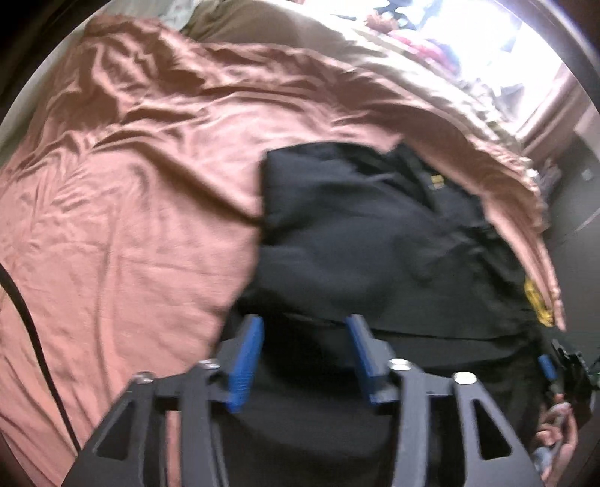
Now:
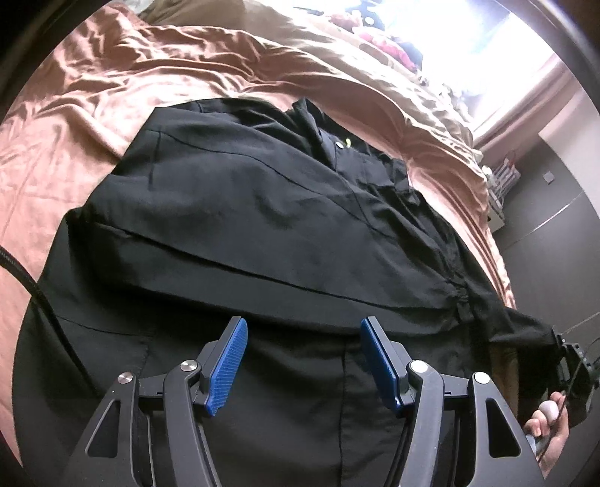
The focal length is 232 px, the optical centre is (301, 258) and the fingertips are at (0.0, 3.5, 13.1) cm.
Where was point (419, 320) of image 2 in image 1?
[502, 345]
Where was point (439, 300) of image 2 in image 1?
[514, 327]
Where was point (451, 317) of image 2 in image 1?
[521, 340]
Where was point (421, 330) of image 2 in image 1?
[501, 355]
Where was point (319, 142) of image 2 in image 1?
[424, 191]
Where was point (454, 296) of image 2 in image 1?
[525, 321]
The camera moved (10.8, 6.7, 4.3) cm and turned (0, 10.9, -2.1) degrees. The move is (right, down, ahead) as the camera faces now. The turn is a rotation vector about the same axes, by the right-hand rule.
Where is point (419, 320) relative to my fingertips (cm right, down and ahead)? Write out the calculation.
Match in image 1: (502, 345)
Lens distortion: too large to triangulate
Estimated depth ≈ 22.9 cm
Right of the camera ≈ 13.2 cm
Down from the camera ≈ 6.9 cm
From the fingertips = (right, down, depth) - fingertips = (13.2, 6.9, 22.9) - (0.0, 3.5, 13.1) = (13.2, 3.4, 9.8) cm
Between the fingers? no
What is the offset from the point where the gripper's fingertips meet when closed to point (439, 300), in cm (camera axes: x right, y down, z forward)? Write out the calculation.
Match in image 1: (514, 327)
Lens distortion: too large to triangulate
Estimated depth ≈ 25.2 cm
Right of the camera ≈ 17.5 cm
Down from the camera ≈ 5.3 cm
From the fingertips = (right, down, depth) - fingertips = (17.5, 5.3, 25.2) - (0.0, 3.5, 13.1) = (17.5, 1.8, 12.1) cm
Between the fingers? no
